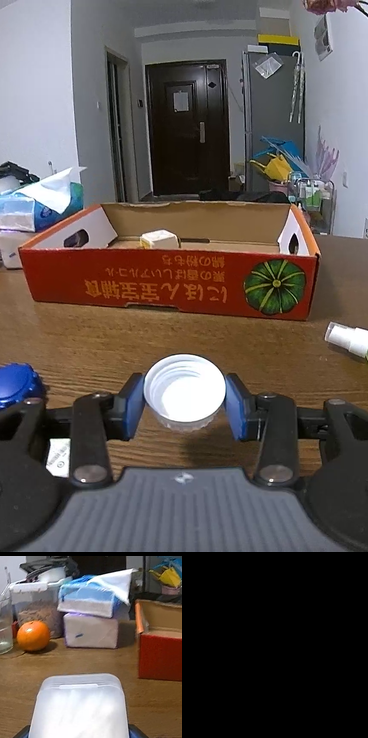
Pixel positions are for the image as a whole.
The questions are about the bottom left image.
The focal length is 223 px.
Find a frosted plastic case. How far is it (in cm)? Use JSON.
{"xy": [78, 729], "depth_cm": 12.0}
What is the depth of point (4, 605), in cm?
38.5
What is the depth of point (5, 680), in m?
0.33
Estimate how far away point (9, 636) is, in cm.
42.2
